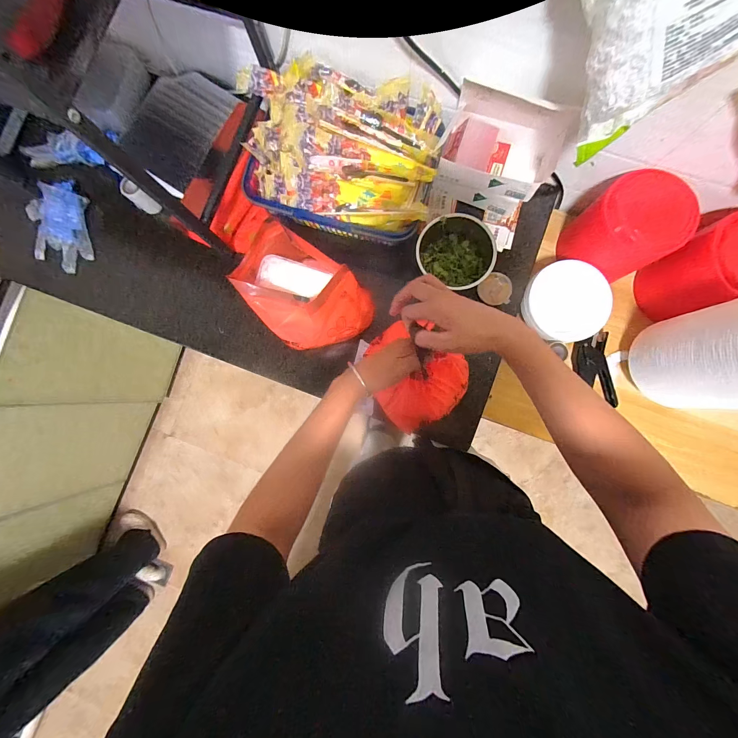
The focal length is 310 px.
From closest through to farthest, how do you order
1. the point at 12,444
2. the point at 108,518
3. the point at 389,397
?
the point at 389,397, the point at 12,444, the point at 108,518

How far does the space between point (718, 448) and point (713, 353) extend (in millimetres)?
387

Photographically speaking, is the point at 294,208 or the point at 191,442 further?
the point at 191,442

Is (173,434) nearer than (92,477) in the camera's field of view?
No

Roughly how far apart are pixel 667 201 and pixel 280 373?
0.761m

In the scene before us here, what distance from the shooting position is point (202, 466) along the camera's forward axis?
1.371 metres

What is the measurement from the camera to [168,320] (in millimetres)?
669

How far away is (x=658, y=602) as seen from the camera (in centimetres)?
24.6

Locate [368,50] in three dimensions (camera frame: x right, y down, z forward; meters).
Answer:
(0.000, -0.542, 0.528)

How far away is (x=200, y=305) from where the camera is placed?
666 millimetres

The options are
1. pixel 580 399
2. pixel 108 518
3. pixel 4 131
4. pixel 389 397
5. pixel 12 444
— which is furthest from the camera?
pixel 108 518

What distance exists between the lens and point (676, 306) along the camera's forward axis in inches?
23.68

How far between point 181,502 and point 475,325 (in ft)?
5.110

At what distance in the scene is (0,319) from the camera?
76.2 centimetres

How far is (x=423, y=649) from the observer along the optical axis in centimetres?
19.9

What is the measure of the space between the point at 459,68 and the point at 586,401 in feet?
1.794

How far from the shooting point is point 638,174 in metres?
0.524

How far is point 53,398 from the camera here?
0.936 meters

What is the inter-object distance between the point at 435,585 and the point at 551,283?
0.577 metres

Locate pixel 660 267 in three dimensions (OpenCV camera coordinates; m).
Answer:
(0.582, -0.202, 0.619)

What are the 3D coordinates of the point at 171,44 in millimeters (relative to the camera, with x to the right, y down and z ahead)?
(-415, -679, 650)

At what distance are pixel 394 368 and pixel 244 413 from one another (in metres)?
1.218

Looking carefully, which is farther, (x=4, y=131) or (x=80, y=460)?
(x=80, y=460)
